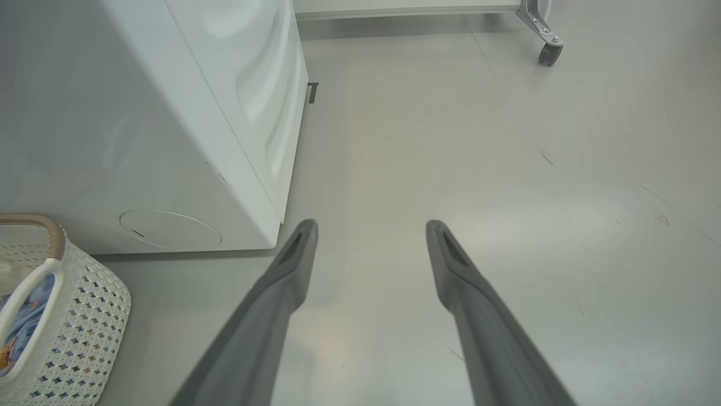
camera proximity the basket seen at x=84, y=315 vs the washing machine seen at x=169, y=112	The washing machine.
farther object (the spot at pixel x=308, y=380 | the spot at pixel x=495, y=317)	The spot at pixel x=308, y=380.
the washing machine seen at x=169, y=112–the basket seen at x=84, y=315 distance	10.0 in.
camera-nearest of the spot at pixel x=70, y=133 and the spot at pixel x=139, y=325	The spot at pixel x=70, y=133.
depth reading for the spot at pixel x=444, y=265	3.7 in.
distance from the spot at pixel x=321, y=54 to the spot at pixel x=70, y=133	25.1 in.
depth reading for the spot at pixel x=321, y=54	27.9 in.
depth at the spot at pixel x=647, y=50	26.7 in.
